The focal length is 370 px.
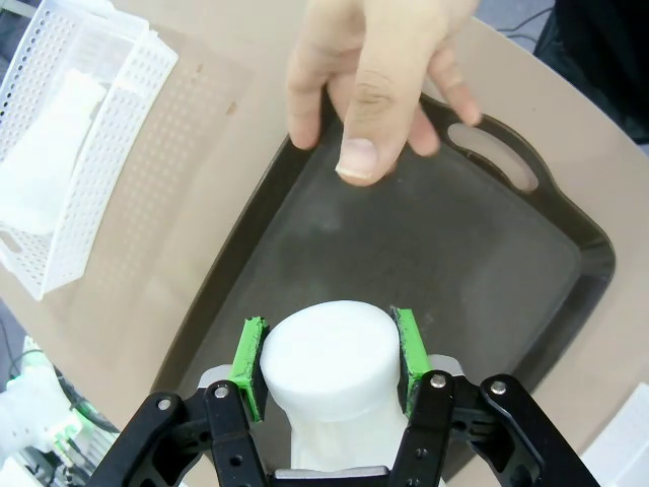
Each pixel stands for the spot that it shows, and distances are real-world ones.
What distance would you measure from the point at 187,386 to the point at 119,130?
10.31 inches

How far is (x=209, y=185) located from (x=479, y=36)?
0.904ft

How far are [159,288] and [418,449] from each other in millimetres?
323

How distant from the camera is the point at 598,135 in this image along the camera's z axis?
252mm

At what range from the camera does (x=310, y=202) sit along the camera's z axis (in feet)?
0.990

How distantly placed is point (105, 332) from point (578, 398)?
514 millimetres

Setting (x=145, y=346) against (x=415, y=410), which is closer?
(x=415, y=410)

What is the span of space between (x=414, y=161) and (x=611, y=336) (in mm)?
257

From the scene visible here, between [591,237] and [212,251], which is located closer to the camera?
[591,237]

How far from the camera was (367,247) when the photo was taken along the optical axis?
0.298m

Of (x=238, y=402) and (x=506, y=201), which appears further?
(x=506, y=201)

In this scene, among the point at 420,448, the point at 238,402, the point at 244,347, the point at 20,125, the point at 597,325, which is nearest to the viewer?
the point at 420,448

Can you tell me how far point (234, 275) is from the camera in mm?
316

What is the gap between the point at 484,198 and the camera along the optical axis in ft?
0.908

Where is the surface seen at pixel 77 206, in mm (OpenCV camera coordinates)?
(-234, -44, 291)

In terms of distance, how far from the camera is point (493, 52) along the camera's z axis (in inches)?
10.24

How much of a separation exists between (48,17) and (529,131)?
1.716 ft

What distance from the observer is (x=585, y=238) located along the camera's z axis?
25.4 centimetres

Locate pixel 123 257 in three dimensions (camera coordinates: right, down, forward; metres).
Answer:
(-0.212, 0.005, 0.346)

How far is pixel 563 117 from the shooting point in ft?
0.842

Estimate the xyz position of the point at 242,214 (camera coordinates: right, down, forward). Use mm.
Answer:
(-66, -30, 288)

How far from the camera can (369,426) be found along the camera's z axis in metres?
0.127

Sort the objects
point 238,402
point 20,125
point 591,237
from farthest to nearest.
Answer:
point 20,125 → point 591,237 → point 238,402
